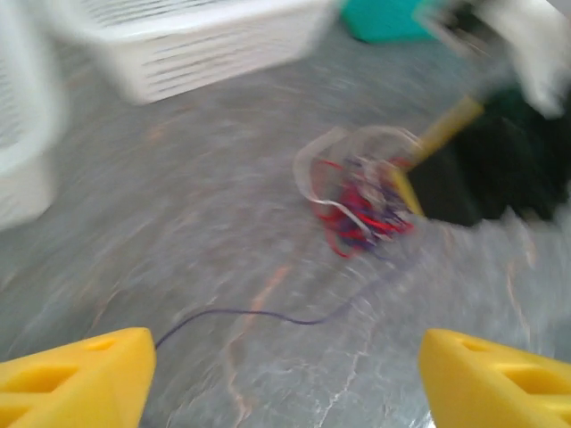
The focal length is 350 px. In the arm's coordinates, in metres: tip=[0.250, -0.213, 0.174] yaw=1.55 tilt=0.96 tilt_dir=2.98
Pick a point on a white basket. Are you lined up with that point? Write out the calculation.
White basket: at (32, 116)
Where the gripper would land if lowered straight down: (242, 380)
Error right in the picture ~ -0.124 m
Error up in the picture ~ 0.119 m
Picture right, in the arm's axes = (cos(yaw), sin(yaw)) = (cos(1.55), sin(1.55)) = (0.021, 1.000)
Picture up, in the arm's axes = (-sin(yaw), cos(yaw)) = (-1.000, 0.021)
Move = error right * picture right + error up * picture up = -0.124 * (0.021, 1.000) + 0.119 * (-1.000, 0.021) = (-0.122, -0.122) m
Goal = tip + move = (0.250, -0.213) + (-0.122, -0.122) = (0.128, -0.335) m
Distance to move = sqrt((-0.122)**2 + (-0.122)**2) = 0.173 m
Lined up (within 0.02 m)? 0.173 >= 0.02, so no
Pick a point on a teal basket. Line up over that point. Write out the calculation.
Teal basket: at (373, 21)
Where the gripper would land if lowered straight down: (242, 380)
Error right in the picture ~ 0.126 m
Error up in the picture ~ 0.358 m
Picture right, in the arm's axes = (cos(yaw), sin(yaw)) = (cos(1.55), sin(1.55)) = (0.021, 1.000)
Picture up, in the arm's axes = (-sin(yaw), cos(yaw)) = (-1.000, 0.021)
Move = error right * picture right + error up * picture up = 0.126 * (0.021, 1.000) + 0.358 * (-1.000, 0.021) = (-0.355, 0.134) m
Goal = tip + move = (0.250, -0.213) + (-0.355, 0.134) = (-0.105, -0.079) m
Distance to move = sqrt((-0.355)**2 + 0.134**2) = 0.379 m
Already lined up (within 0.02 m)? 0.379 >= 0.02, so no
